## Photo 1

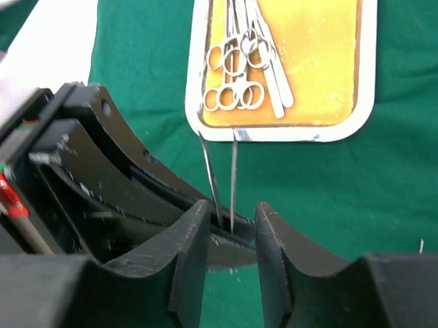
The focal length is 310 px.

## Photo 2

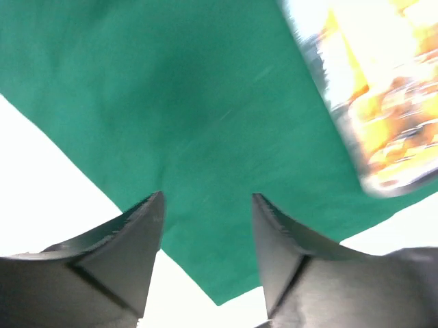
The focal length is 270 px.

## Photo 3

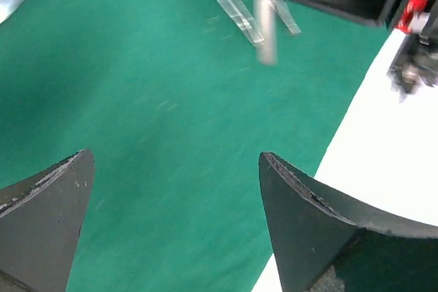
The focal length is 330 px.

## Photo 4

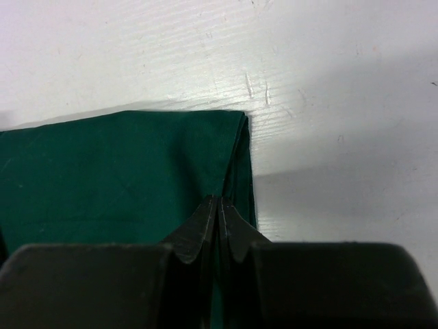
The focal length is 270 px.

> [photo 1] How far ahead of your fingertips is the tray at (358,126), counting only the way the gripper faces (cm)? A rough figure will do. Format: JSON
{"value_cm": 11}
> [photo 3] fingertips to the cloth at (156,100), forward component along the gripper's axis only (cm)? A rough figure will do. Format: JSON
{"value_cm": 11}
